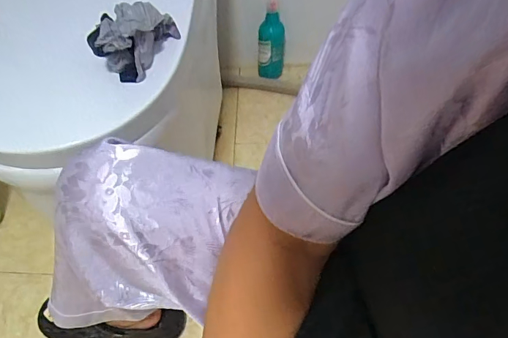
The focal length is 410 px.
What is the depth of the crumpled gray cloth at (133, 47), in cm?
52.6
